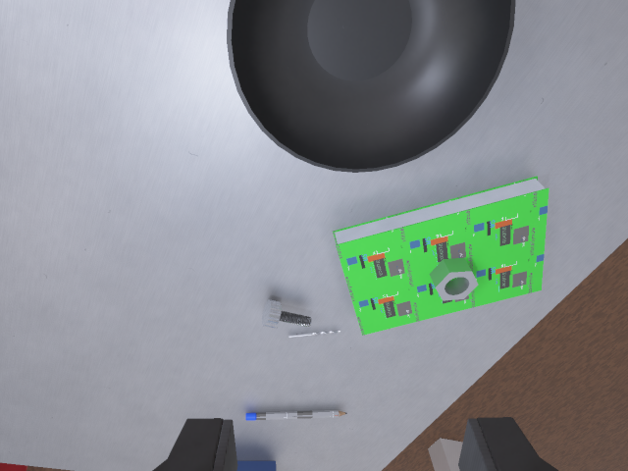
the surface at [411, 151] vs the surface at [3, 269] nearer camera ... surface at [411, 151]
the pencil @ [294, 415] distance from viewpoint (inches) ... 25.1
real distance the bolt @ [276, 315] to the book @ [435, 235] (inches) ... 7.2
